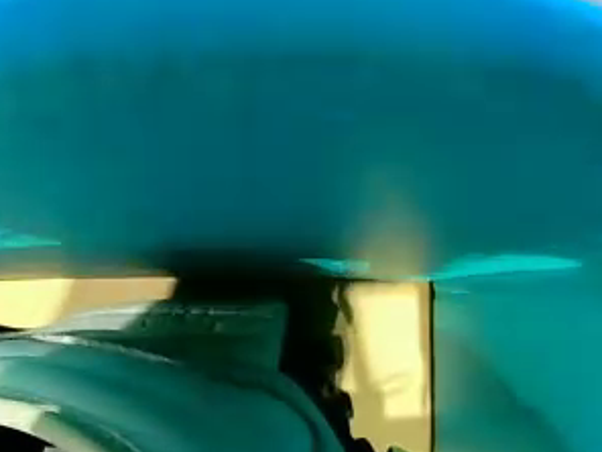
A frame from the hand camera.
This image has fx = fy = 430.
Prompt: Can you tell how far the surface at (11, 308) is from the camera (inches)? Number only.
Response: 5.6

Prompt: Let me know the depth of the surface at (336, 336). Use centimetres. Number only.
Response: 14.8

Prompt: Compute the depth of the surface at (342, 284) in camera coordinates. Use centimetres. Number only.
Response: 15.0

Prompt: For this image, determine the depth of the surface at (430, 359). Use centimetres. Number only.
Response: 14.9

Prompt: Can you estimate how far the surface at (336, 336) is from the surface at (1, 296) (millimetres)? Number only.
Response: 136

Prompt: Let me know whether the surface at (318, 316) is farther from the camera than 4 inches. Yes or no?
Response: yes

